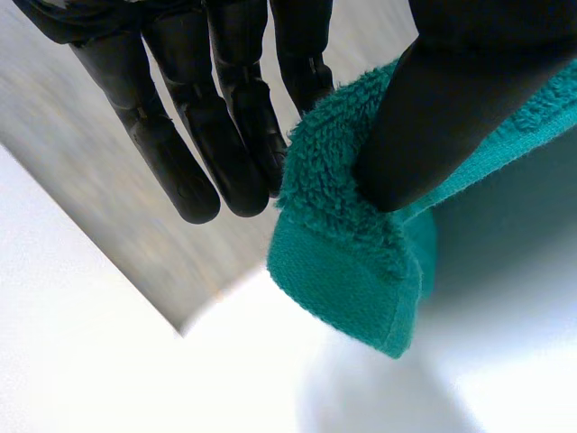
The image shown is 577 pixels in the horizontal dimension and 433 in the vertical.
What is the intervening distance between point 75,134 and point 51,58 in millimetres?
93

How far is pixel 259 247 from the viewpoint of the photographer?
556 mm

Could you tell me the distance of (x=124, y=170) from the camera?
0.488 meters

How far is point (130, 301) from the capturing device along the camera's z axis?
50.8 cm

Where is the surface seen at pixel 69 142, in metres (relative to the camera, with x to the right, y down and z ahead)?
(-0.290, -0.102, 0.464)

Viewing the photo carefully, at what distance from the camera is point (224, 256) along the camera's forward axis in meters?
0.551

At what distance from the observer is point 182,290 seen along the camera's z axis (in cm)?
55.5

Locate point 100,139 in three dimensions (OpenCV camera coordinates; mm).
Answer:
(-253, -107, 471)

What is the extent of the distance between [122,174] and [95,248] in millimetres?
114

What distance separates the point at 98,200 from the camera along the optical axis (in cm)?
49.3

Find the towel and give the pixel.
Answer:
[352, 262]

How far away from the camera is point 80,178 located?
480 mm

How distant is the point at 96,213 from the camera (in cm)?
49.8

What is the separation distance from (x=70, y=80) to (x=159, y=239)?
236 millimetres

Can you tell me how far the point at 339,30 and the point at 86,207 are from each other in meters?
0.439
